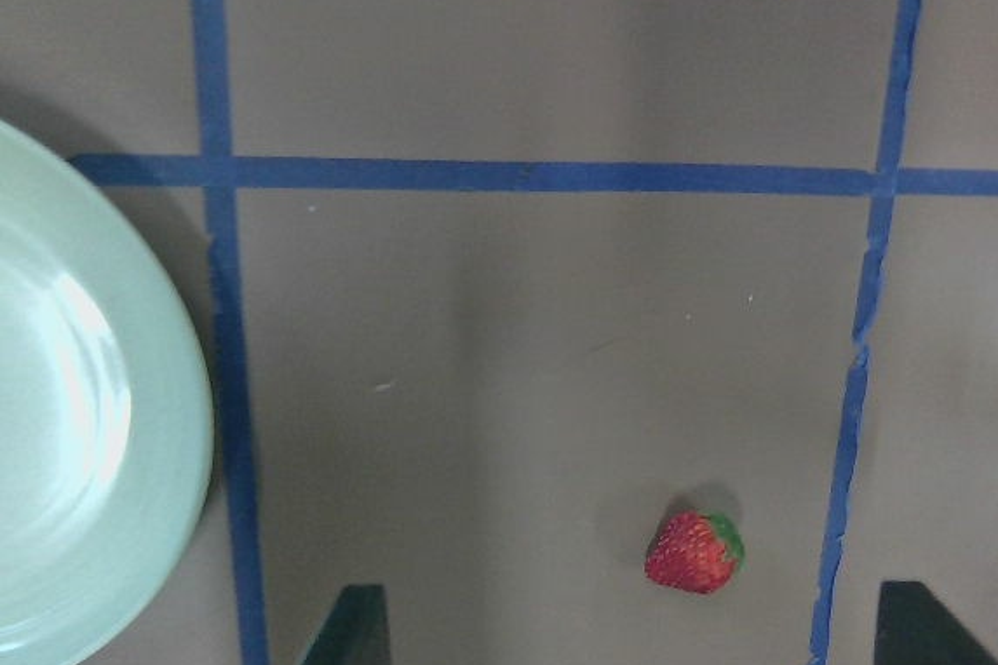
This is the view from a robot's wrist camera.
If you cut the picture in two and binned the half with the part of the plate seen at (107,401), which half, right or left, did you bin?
left
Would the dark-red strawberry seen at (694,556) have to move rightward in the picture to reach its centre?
no
